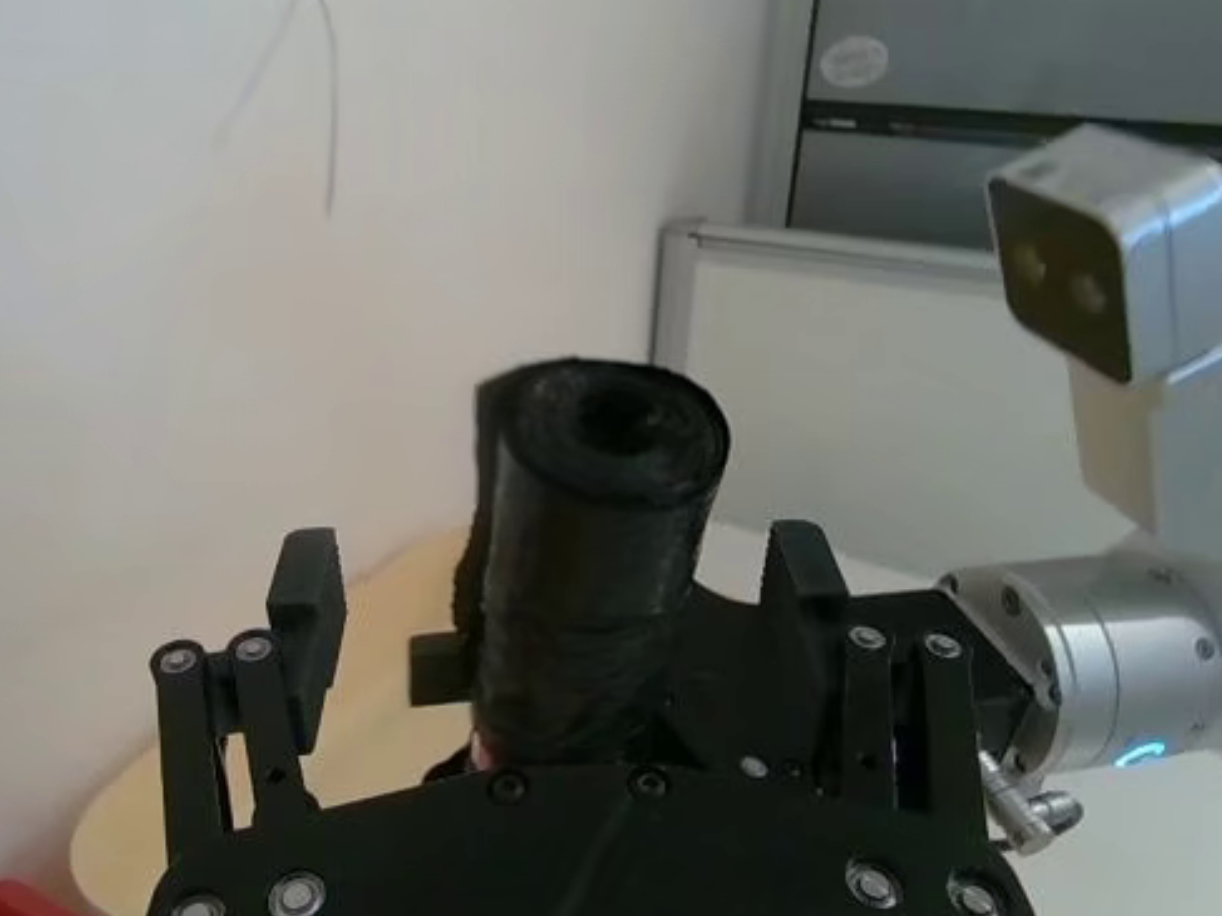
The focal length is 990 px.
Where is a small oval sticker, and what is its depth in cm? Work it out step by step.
Pixel: (856, 61)
Edge pixels: (819, 62), (887, 62)
Apparent span = 887 − 819 = 68 px
Real span ≈ 6.1 cm
Distance = focal length × real span / apparent span = 990 × 6.1 / 68 = 88.8 cm
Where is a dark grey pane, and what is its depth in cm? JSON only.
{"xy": [1077, 1], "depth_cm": 83.4}
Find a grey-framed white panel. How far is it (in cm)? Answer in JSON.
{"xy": [864, 400], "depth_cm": 84.4}
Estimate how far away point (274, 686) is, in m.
0.153
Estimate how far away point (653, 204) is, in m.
0.832
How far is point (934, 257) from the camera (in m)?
0.779
